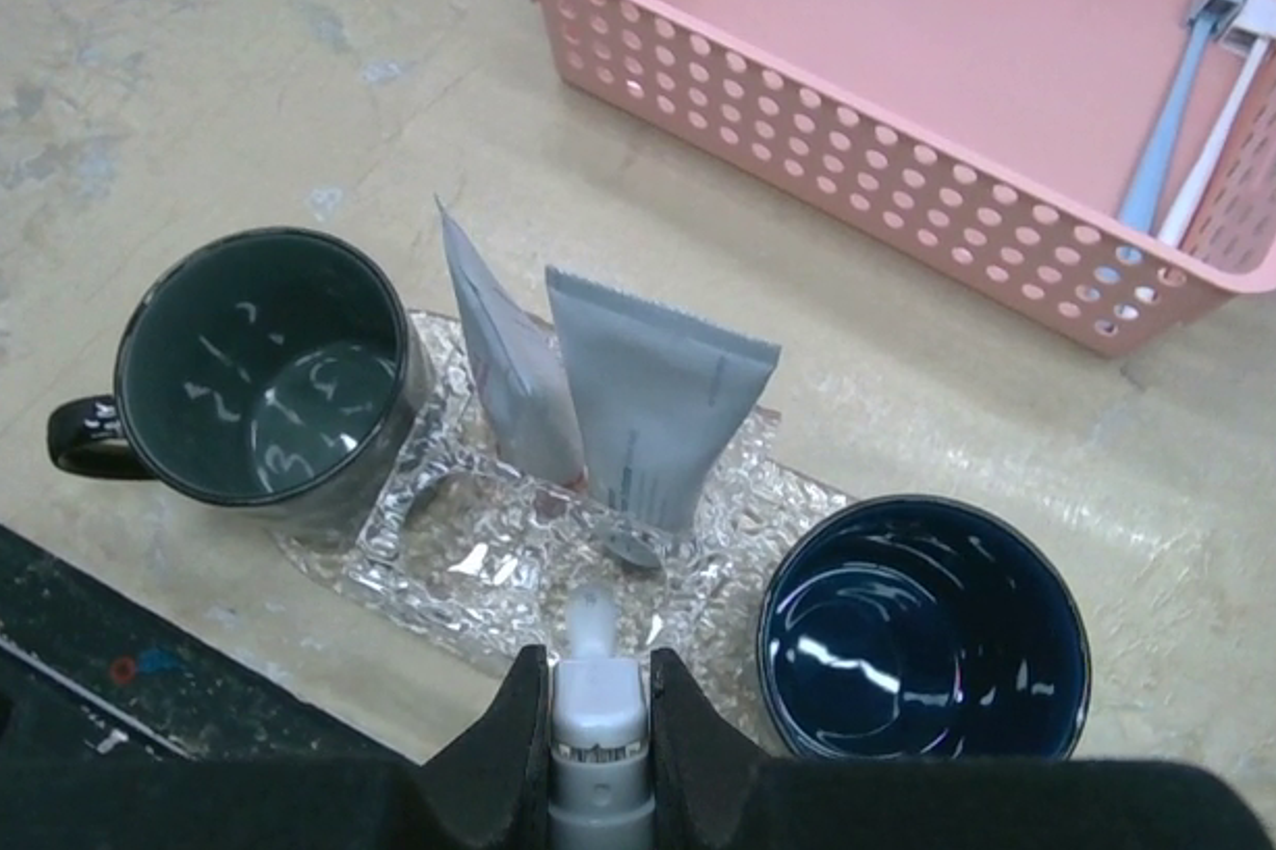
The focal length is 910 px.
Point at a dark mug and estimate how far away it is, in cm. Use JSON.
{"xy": [258, 410], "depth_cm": 34.7}
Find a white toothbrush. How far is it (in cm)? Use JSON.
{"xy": [1262, 25], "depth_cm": 37.8}
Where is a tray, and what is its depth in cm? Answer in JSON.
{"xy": [919, 71], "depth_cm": 39.6}
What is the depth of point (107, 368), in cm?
37.4
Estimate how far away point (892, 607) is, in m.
0.315
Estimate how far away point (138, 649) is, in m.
0.349
